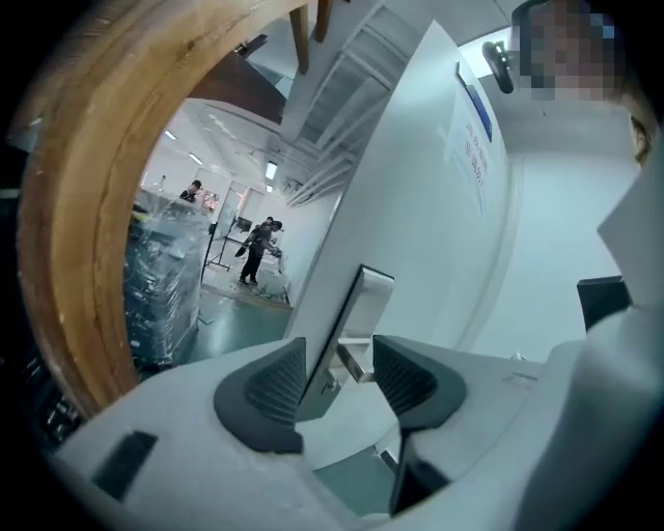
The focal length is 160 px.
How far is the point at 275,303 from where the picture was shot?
2.480 meters

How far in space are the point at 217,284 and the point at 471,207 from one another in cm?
290.4

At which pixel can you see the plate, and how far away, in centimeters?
(357, 307), 20.1 centimeters

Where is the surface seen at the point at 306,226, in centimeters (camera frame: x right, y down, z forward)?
(-53.6, -76.2, 305.2)

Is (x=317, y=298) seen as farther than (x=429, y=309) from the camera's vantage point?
No

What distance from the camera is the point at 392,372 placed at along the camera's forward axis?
0.221 feet

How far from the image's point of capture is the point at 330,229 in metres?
0.167

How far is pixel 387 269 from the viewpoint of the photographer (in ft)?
0.714

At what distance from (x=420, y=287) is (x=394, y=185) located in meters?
0.191

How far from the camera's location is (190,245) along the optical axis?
2.091 feet

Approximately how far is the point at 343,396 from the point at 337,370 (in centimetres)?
11.2

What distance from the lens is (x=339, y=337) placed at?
0.203m

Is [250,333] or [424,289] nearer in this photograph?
[424,289]

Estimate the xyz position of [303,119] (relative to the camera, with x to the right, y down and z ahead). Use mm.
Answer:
(-336, -1633, 1370)

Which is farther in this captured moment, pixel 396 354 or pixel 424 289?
pixel 424 289

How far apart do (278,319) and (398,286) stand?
2.102 metres

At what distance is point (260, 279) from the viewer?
107.97 inches

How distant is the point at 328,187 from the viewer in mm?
2665
